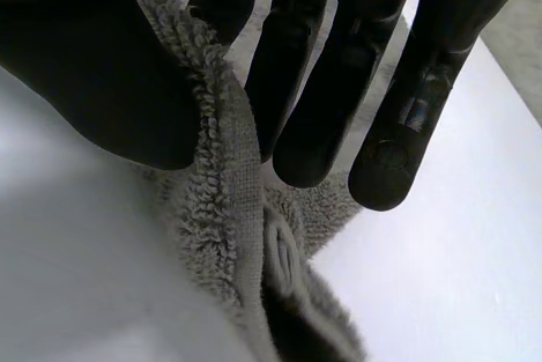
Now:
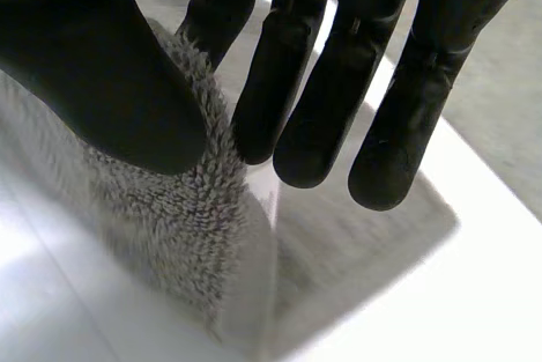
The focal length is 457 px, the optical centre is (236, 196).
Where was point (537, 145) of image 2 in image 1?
out of view
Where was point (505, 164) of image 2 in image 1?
out of view
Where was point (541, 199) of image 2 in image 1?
out of view
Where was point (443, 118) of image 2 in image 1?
out of view
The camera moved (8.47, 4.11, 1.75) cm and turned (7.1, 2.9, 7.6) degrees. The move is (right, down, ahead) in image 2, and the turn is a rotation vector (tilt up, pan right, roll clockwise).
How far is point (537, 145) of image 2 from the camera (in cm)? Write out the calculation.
Same point in image 1: out of view, so can't triangulate
Depth ≈ 53.1 cm
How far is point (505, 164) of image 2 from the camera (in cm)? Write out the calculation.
Same point in image 1: out of view, so can't triangulate
Depth ≈ 55.7 cm
